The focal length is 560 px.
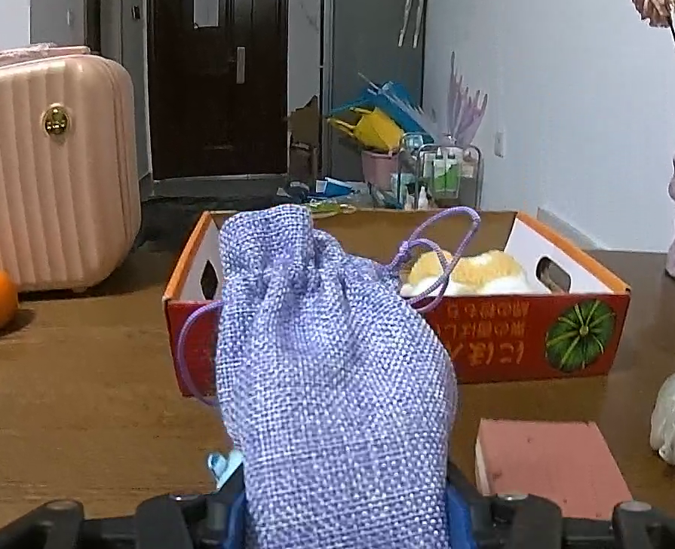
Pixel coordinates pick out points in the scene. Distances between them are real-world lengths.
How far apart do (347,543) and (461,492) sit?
28mm

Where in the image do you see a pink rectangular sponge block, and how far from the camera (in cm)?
(551,467), 25.0 cm

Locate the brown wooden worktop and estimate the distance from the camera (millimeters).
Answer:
(53, 403), 351 millimeters

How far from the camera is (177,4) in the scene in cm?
418.8

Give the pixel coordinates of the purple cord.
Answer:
[477, 232]

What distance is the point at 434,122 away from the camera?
2.70m

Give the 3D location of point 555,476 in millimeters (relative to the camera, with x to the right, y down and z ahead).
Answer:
(105, 95, 244)

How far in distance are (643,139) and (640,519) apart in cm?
118.3

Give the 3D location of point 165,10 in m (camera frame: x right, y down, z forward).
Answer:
(-1.420, -2.223, 4.187)

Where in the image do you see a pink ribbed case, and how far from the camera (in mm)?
[1, 177], 464 mm

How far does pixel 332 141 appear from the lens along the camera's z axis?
2.98 metres

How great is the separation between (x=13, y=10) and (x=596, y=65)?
2.48 meters

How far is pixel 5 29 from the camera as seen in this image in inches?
86.05

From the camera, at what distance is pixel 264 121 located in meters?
4.65

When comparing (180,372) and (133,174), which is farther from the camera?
(133,174)

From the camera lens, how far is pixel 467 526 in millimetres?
102

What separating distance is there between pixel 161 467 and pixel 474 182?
194.5cm

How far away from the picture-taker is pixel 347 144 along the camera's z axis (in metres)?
2.95

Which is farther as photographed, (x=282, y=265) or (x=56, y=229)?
(x=56, y=229)

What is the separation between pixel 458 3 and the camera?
7.379 ft

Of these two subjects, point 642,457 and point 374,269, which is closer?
point 374,269

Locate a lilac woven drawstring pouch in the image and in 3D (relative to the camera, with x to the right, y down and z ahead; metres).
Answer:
(332, 373), at (-0.001, 0.024, 0.136)
